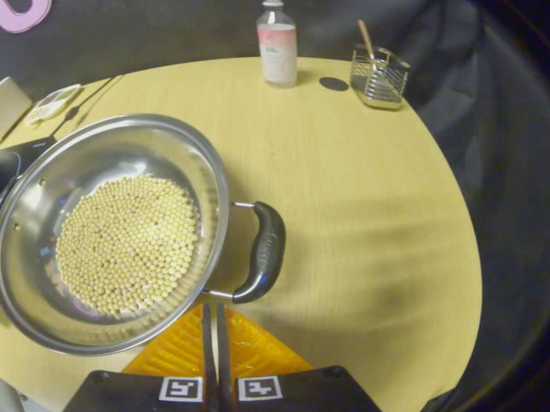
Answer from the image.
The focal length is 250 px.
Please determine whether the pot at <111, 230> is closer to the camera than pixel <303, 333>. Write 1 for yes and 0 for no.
0
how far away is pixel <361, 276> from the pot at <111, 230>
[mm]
Best guess: 269 mm.
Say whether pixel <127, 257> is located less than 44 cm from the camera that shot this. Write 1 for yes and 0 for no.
1
